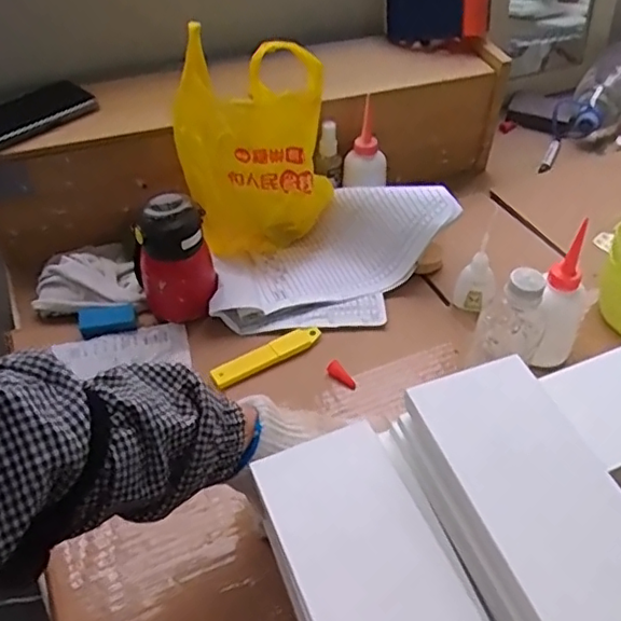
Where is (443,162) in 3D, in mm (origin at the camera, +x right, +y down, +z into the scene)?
(192, -214, 915)

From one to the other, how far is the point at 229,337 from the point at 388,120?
0.355 m

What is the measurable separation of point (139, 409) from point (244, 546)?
23.2cm

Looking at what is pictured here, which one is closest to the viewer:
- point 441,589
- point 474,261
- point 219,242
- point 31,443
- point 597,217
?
point 31,443

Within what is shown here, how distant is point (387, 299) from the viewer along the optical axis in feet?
2.400

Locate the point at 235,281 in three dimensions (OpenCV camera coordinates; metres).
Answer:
(-0.086, -0.033, 0.727)

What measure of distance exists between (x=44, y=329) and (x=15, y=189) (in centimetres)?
16.3

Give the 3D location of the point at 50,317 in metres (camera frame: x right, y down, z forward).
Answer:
(-0.293, 0.008, 0.712)

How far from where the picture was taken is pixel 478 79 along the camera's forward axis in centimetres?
84.5

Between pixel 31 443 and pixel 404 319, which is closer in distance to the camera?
pixel 31 443

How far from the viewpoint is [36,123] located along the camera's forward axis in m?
0.692

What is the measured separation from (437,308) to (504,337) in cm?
14.2

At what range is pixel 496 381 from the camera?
391mm

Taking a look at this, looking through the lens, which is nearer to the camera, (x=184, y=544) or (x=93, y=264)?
(x=184, y=544)

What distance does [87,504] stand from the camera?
0.350 metres

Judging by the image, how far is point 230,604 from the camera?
20.06 inches

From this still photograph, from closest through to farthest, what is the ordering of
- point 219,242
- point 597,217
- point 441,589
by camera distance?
1. point 441,589
2. point 219,242
3. point 597,217

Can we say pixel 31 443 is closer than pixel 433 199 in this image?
Yes

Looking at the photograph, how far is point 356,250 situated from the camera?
2.525 feet

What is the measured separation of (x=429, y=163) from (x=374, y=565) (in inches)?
24.54

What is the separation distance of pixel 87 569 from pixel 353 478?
0.825 ft

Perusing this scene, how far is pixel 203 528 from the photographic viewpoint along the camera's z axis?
549mm

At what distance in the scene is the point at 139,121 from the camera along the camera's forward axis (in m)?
0.860
